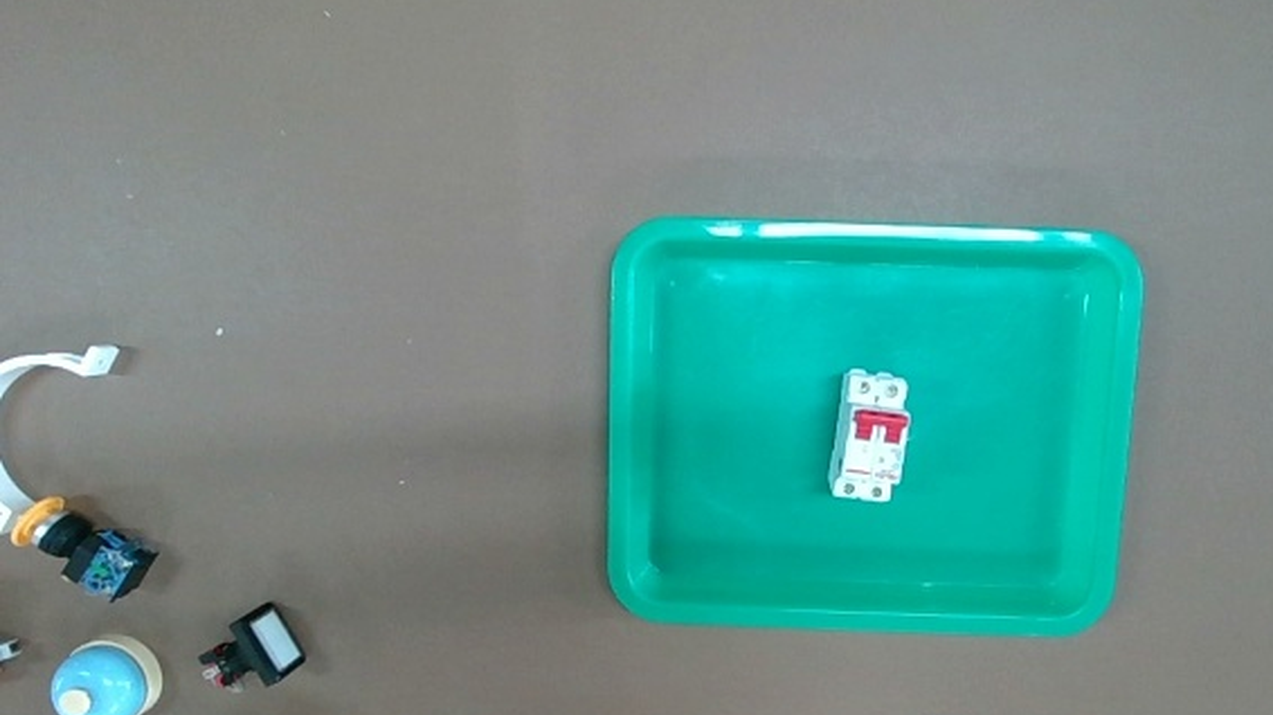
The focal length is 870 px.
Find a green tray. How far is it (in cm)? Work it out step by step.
Pixel: (678, 446)
Edge pixels: (607, 418), (1129, 435)
Size in pixels = sqrt((1129 - 607)^2 + (435 - 418)^2) = 522 px
Actual size: about 33.5 cm
Distance from the camera = focal length * actual size / size in pixels = 870 * 33.5 / 522 = 55.8 cm
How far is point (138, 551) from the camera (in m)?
0.593
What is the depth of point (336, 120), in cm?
56.4
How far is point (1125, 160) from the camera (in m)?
0.553
